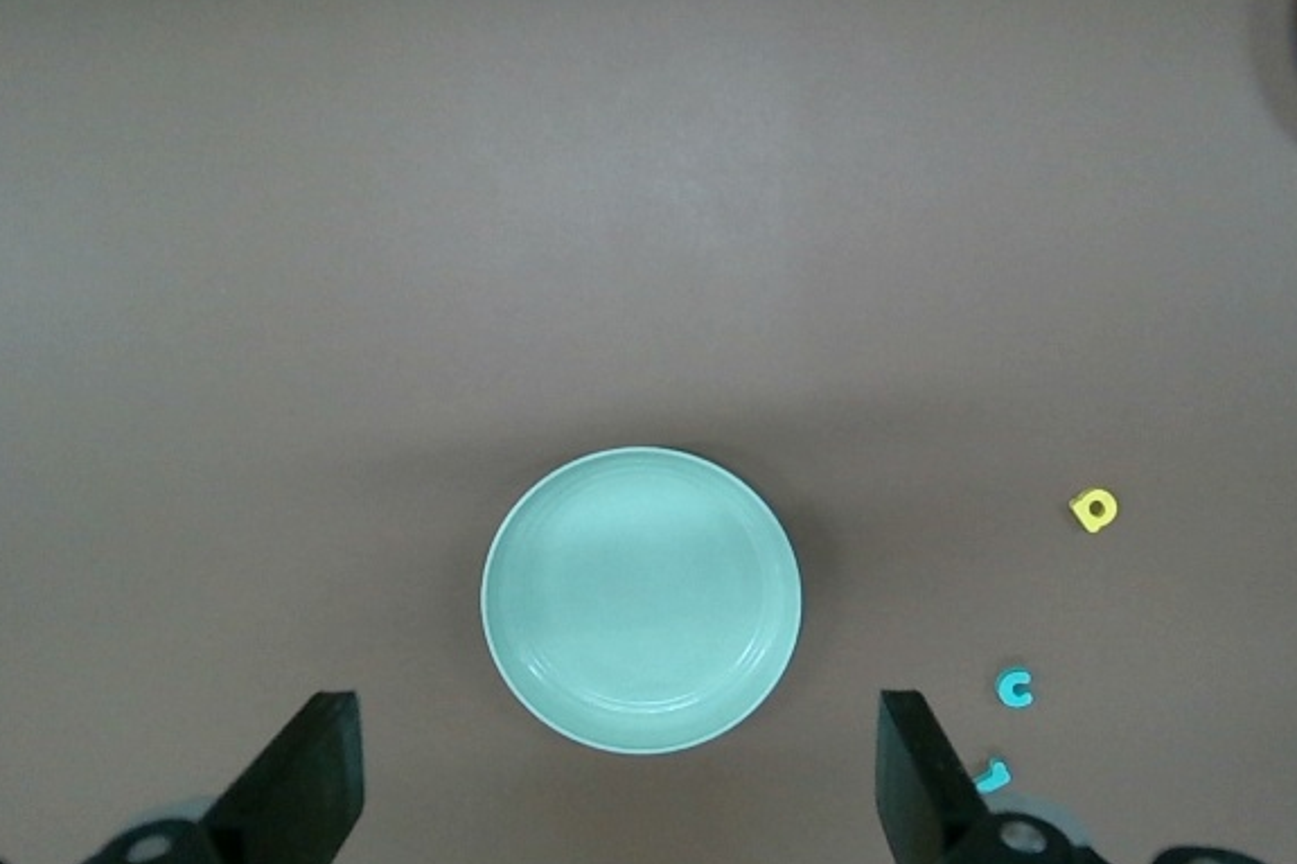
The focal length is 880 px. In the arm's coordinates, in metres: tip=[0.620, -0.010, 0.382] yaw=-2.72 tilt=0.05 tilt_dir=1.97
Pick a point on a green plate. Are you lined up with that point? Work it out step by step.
Green plate: at (641, 578)
Where the gripper would land: (661, 393)
Error right in the picture ~ -0.015 m
Error up in the picture ~ -0.118 m
Picture right, in the arm's axes = (cos(yaw), sin(yaw)) = (cos(-2.72), sin(-2.72)) = (-0.912, -0.409)
Picture up, in the arm's axes = (-sin(yaw), cos(yaw)) = (0.409, -0.912)
Move = error right * picture right + error up * picture up = -0.015 * (-0.912, -0.409) + (-0.118) * (0.409, -0.912) = (-0.035, 0.114) m
Goal = tip + move = (0.620, -0.010) + (-0.035, 0.114) = (0.585, 0.104) m
Length of the move = sqrt((-0.035)**2 + 0.114**2) = 0.119 m
Lined up (within 0.02 m)? 0.119 >= 0.02, so no
